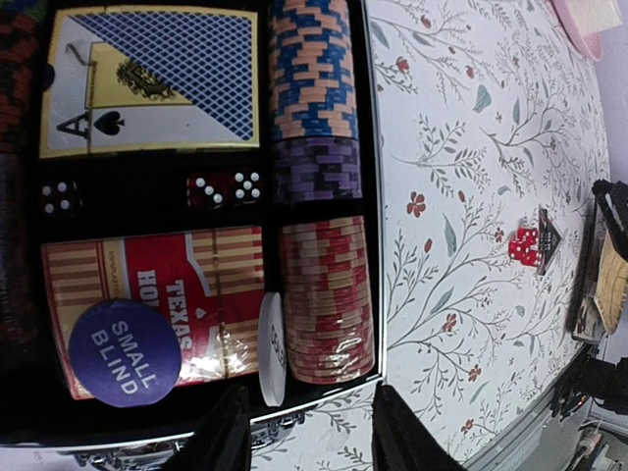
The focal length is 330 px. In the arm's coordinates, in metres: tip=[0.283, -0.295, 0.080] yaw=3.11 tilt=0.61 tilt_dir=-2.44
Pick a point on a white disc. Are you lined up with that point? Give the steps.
White disc: at (273, 347)
Where the gripper would land if lowered straight down: (278, 366)
Error right in the image ≈ 0.000 m
Error up in the image ≈ 0.007 m
Image right, in the arm's axes = (cos(yaw), sin(yaw)) = (cos(3.11), sin(3.11)) = (-1.000, 0.032)
Image up, in the arm's axes = (-sin(yaw), cos(yaw)) = (-0.032, -1.000)
Move = error right * image right + error up * image up = 0.000 * (-1.000, 0.032) + 0.007 * (-0.032, -1.000) = (0.000, -0.007) m
Target = tip + move = (0.283, -0.295) + (0.000, -0.007) = (0.283, -0.302) m
Length of the move = sqrt(0.000^2 + (-0.007)^2) = 0.007 m
Lined up (within 0.02 m)? 0.007 < 0.02, so yes
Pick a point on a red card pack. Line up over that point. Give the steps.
Red card pack: at (197, 285)
Where the gripper would land if lowered straight down: (278, 366)
Error right in the image ≈ -0.024 m
Error up in the image ≈ 0.029 m
Image right, in the arm's axes = (cos(yaw), sin(yaw)) = (cos(3.11), sin(3.11)) = (-1.000, 0.032)
Image up, in the arm's axes = (-sin(yaw), cos(yaw)) = (-0.032, -1.000)
Move = error right * image right + error up * image up = -0.024 * (-1.000, 0.032) + 0.029 * (-0.032, -1.000) = (0.023, -0.030) m
Target = tip + move = (0.283, -0.295) + (0.023, -0.030) = (0.306, -0.325) m
Length of the move = sqrt(0.023^2 + (-0.030)^2) = 0.038 m
Lined up before moving (within 0.02 m)? 0.038 >= 0.02, so no
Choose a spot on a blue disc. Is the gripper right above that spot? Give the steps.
Blue disc: at (124, 351)
Where the gripper would land if lowered straight down: (278, 366)
Error right in the image ≈ -0.056 m
Error up in the image ≈ 0.005 m
Image right, in the arm's axes = (cos(yaw), sin(yaw)) = (cos(3.11), sin(3.11)) = (-1.000, 0.032)
Image up, in the arm's axes = (-sin(yaw), cos(yaw)) = (-0.032, -1.000)
Move = error right * image right + error up * image up = -0.056 * (-1.000, 0.032) + 0.005 * (-0.032, -1.000) = (0.056, -0.007) m
Target = tip + move = (0.283, -0.295) + (0.056, -0.007) = (0.339, -0.302) m
Length of the move = sqrt(0.056^2 + (-0.007)^2) = 0.056 m
Lined up (within 0.02 m)? 0.056 >= 0.02, so no
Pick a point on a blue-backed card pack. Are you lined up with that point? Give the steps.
Blue-backed card pack: at (148, 82)
Where the gripper would land if lowered straight down: (278, 366)
Error right in the image ≈ -0.045 m
Error up in the image ≈ 0.109 m
Image right, in the arm's axes = (cos(yaw), sin(yaw)) = (cos(3.11), sin(3.11)) = (-1.000, 0.032)
Image up, in the arm's axes = (-sin(yaw), cos(yaw)) = (-0.032, -1.000)
Move = error right * image right + error up * image up = -0.045 * (-1.000, 0.032) + 0.109 * (-0.032, -1.000) = (0.042, -0.110) m
Target = tip + move = (0.283, -0.295) + (0.042, -0.110) = (0.325, -0.405) m
Length of the move = sqrt(0.042^2 + (-0.110)^2) = 0.118 m
Lined up (within 0.02 m)? 0.118 >= 0.02, so no
